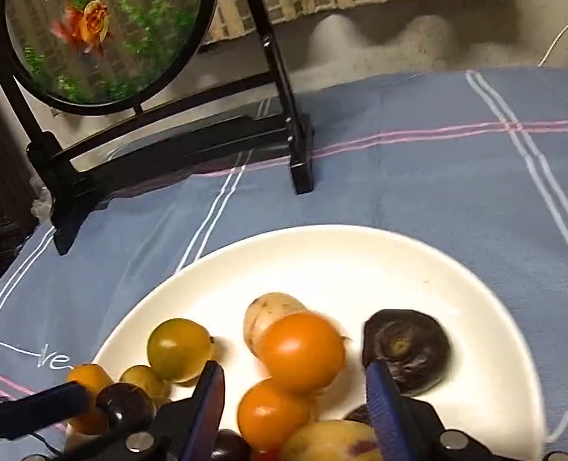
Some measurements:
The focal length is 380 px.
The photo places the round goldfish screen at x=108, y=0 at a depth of 31.9 centimetres.
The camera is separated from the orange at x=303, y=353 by 16.0 centimetres.
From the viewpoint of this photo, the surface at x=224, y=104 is 107.8 centimetres away.
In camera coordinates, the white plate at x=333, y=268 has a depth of 23.5 centimetres.
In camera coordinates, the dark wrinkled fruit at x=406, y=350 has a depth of 16.4 centimetres.
